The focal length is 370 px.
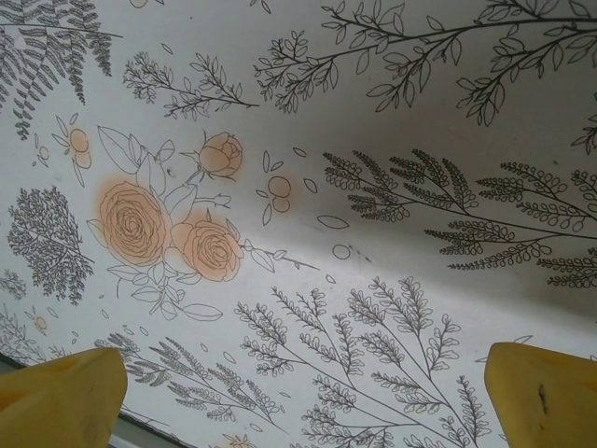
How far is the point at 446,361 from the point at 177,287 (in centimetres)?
11.4

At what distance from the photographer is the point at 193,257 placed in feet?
0.51

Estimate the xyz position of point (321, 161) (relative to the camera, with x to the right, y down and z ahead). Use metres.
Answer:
(0.007, -0.021, 0.125)

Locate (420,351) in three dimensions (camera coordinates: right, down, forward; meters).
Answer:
(0.043, 0.046, 0.130)

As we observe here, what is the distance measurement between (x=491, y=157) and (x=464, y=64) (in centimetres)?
2.8

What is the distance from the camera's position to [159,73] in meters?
0.14

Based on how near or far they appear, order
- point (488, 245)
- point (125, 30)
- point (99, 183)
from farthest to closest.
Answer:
point (99, 183) > point (125, 30) > point (488, 245)

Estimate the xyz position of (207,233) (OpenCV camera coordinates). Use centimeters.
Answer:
(-3.8, 0.4, 14.9)

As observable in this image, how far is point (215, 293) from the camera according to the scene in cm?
15.6

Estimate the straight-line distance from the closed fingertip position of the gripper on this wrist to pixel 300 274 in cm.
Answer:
4.9

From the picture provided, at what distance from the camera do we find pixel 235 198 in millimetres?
140

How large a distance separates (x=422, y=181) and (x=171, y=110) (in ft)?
0.32

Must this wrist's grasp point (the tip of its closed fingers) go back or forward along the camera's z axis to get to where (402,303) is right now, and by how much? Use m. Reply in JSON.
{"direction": "forward", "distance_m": 0.035}

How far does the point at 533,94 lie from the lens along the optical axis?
99 mm

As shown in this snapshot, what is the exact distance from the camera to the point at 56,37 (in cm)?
15.0

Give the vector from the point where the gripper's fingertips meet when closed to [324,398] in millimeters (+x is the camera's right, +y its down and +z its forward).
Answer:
(8, 37, 57)

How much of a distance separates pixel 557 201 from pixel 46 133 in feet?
0.67

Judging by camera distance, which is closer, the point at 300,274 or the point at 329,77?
the point at 329,77

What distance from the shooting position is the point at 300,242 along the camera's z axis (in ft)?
0.45

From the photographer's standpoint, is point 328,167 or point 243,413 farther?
point 243,413

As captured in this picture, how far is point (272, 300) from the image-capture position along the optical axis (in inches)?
5.77

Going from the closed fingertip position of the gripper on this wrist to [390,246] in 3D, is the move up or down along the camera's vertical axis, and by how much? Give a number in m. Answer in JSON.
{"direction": "up", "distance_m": 0.028}

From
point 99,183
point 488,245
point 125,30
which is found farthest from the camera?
point 99,183

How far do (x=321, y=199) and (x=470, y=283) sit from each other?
5.7cm

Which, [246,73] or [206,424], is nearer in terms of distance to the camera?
[246,73]

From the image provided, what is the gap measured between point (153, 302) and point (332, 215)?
0.325ft

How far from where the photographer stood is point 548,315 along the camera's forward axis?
11.2 centimetres
